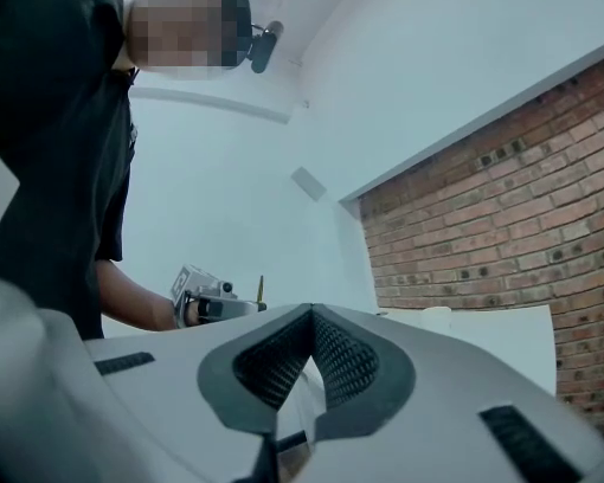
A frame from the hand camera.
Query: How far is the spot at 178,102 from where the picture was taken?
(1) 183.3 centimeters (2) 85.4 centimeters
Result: (2) 85.4 centimeters
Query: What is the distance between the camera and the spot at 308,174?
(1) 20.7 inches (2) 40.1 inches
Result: (2) 40.1 inches
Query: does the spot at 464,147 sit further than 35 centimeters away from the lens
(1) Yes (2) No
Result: (1) Yes
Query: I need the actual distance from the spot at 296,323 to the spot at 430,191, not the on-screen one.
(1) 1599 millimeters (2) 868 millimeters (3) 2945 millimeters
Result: (2) 868 millimeters
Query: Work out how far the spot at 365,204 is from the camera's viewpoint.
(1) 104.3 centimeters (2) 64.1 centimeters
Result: (1) 104.3 centimeters
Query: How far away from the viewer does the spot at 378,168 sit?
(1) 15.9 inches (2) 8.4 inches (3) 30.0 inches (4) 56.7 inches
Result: (3) 30.0 inches
